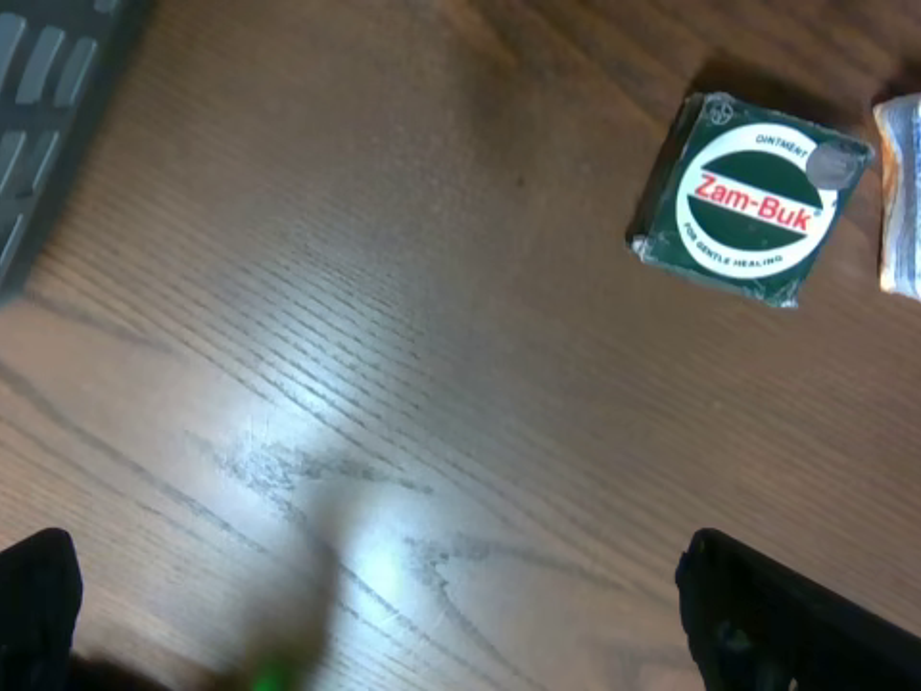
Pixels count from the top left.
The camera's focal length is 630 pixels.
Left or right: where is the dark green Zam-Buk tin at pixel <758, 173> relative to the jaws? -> right
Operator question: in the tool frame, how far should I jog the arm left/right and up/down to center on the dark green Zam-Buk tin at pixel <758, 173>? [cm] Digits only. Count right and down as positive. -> (14.1, -3.0)
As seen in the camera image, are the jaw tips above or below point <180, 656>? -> above
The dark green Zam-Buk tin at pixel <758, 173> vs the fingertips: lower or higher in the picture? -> higher
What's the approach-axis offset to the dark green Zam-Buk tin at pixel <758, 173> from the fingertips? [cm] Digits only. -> 16.0
